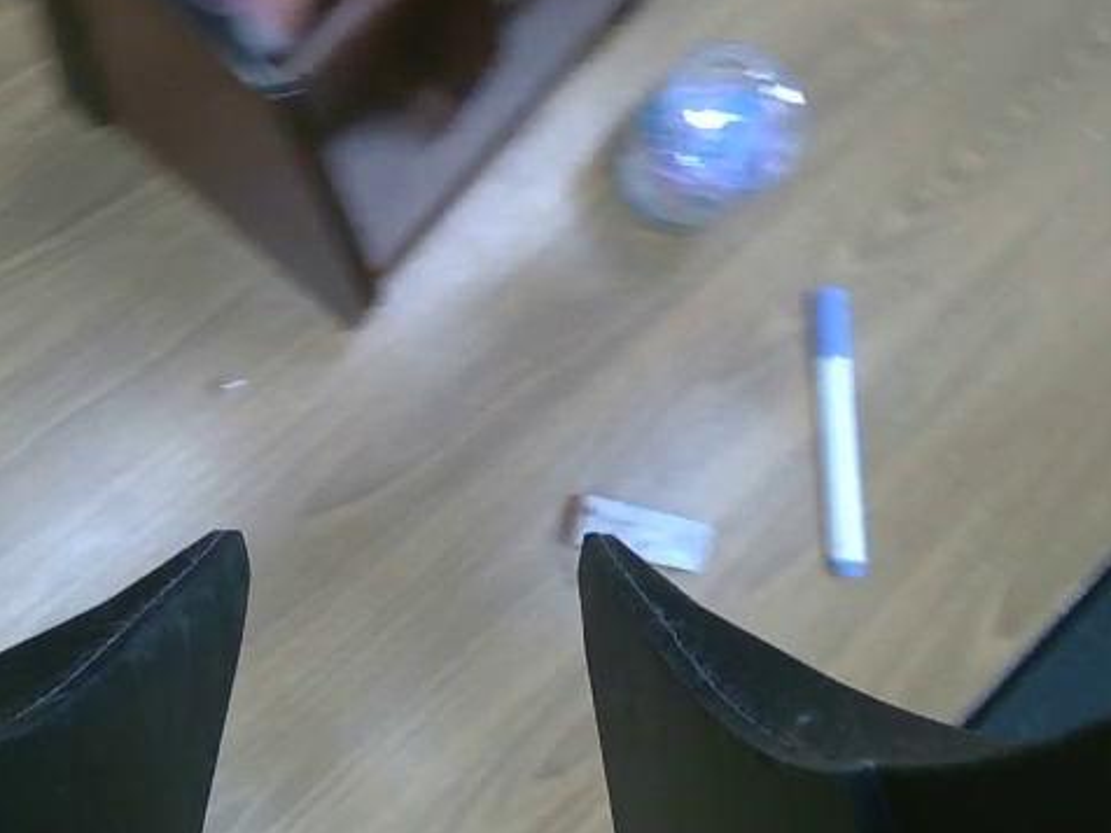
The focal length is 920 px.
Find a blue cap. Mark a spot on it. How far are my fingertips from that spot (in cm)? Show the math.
Where the fingertips would meet: pixel (410, 553), depth ≈ 14.9 cm
Blue cap: pixel (829, 299), depth ≈ 39.1 cm
Forward = object depth - fingertip depth = 39.1 - 14.9 = 24.2 cm
Right of the fingertips ≈ 17.0 cm
Down from the fingertips ≈ -7.8 cm
Straight-line distance = sqrt(forward^2 + right^2 + down^2) = sqrt(24.2^2 + 17.0^2 + (-7.8)^2) = 30.6 cm
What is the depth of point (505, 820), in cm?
35.0
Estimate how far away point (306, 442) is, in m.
0.346
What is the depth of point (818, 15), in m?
0.413
